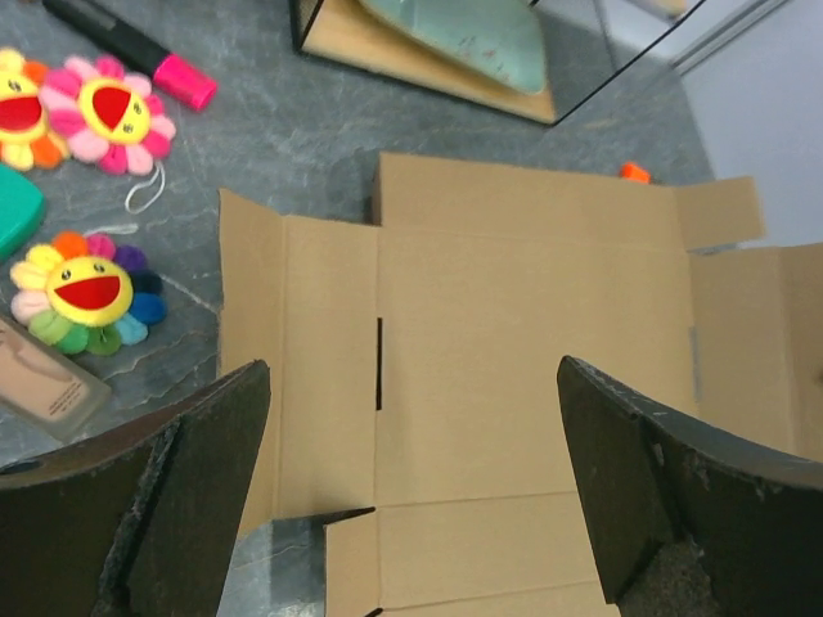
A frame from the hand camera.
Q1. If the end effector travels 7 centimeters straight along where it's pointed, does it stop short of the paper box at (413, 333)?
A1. yes

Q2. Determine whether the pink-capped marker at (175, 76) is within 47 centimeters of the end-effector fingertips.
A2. yes

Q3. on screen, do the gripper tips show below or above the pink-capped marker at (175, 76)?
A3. below

